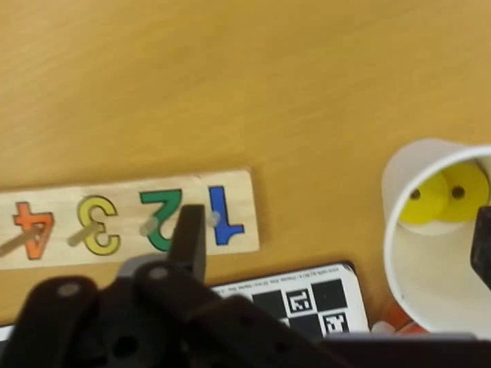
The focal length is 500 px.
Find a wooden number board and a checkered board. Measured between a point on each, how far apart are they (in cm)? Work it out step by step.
Wooden number board: pixel (121, 204), depth ~ 32.5 cm
Checkered board: pixel (309, 297), depth ~ 32.8 cm
Offset across the image ~ 13.6 cm
Depth offset = 32.8 - 32.5 = 0.3 cm
Distance = sqrt(offset across the image**2 + depth offset**2) = sqrt(13.6**2 + 0.3**2) = 13.6 cm
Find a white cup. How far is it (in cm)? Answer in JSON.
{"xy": [440, 292], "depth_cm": 26.1}
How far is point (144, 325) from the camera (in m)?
0.113
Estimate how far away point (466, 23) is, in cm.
29.1
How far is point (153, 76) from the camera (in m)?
0.318
